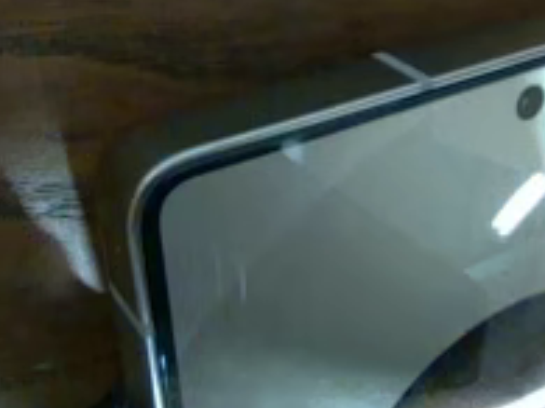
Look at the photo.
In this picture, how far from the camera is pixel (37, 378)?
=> ~9.1 cm
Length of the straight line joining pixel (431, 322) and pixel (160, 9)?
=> ~3.8 cm
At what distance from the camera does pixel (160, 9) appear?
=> ~7.8 cm
